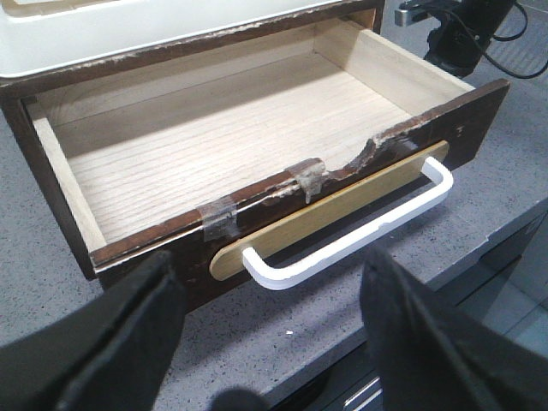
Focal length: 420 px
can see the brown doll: no
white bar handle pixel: 363,233
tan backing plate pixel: 342,201
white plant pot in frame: no
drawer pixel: 258,154
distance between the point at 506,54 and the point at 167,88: 637 mm
